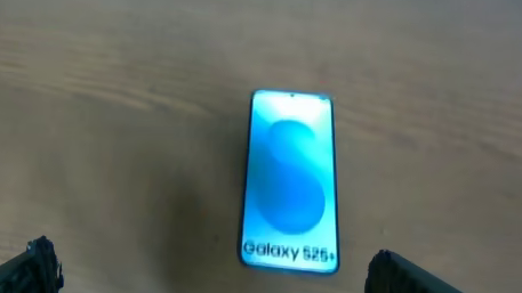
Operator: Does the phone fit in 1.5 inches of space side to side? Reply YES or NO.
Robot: NO
